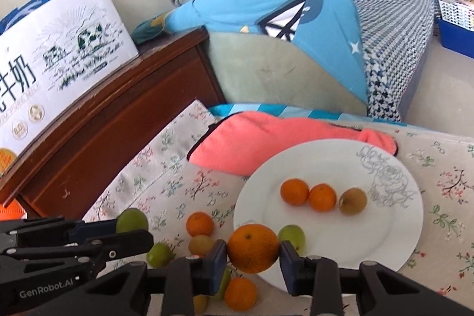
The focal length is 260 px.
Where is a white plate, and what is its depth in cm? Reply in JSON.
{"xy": [402, 230], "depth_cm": 21.4}
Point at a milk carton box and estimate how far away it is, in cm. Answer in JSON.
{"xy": [49, 75], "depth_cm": 30.3}
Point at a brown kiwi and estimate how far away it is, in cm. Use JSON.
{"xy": [352, 201], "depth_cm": 23.8}
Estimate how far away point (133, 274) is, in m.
0.077
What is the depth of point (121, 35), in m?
0.379
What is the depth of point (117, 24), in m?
0.364
